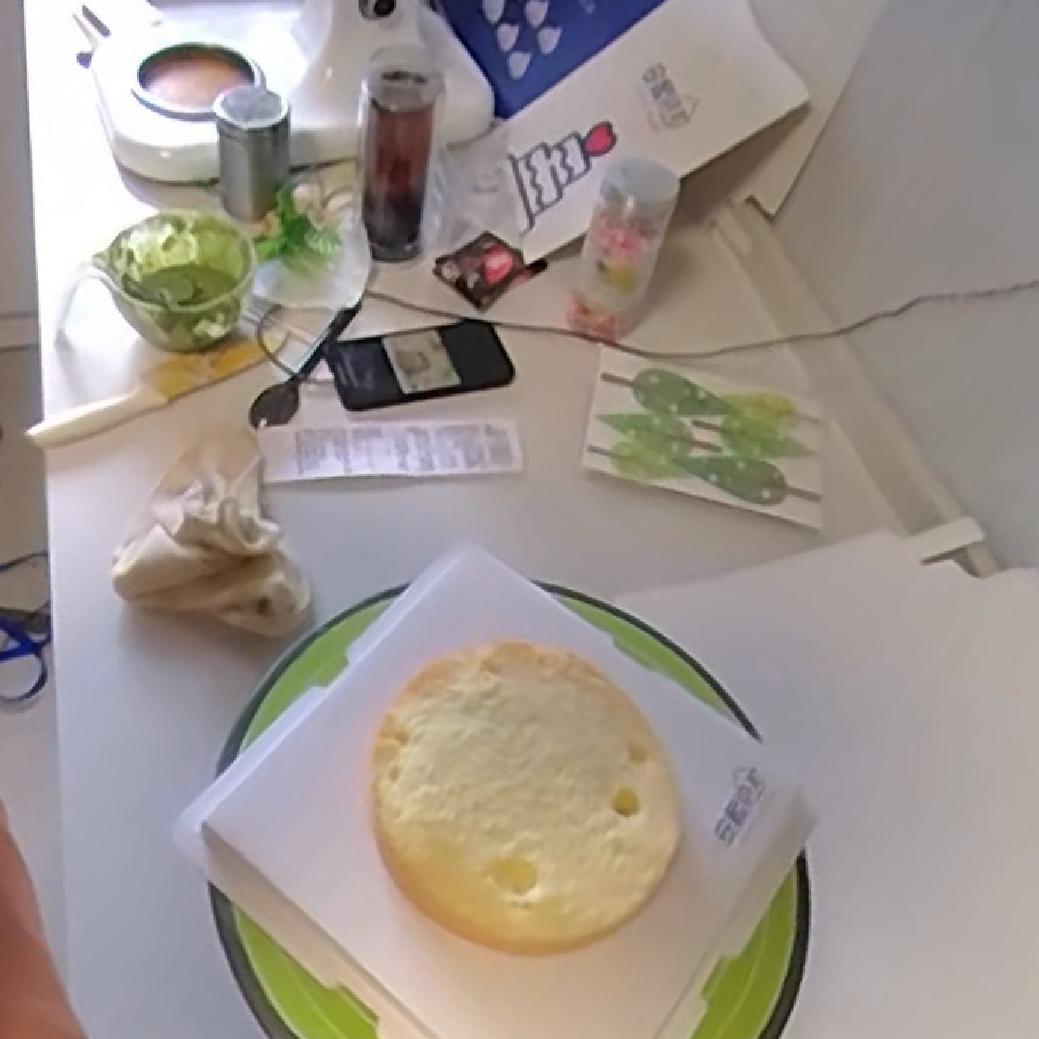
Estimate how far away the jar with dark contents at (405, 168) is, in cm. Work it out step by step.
Opposite edges: (405, 46), (386, 263)
Real size across the view ≈ 18.7 cm
Size in the image = √((405 − 386)² + (263 − 46)²) = 218 px
Focal length ≈ 1090 px
Distance = focal length × real size ÷ size in the image = 1090 × 18.7 ÷ 218 = 93.5 cm
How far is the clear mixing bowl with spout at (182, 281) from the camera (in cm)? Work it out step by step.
Opposite edges: (88, 266), (255, 266)
Real size across the view ≈ 13.7 cm
Size in the image = 255 − 88 = 167 px
Distance = focal length × real size ÷ size in the image = 1090 × 13.7 ÷ 167 = 89.4 cm
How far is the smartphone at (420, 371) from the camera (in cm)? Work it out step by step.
Opposite edges: (332, 379), (506, 350)
Real size across the view ≈ 14.8 cm
Size in the image = √((506 − 332)² + (379 − 350)²) = 176 px
Distance = focal length × real size ÷ size in the image = 1090 × 14.8 ÷ 176 = 91.7 cm
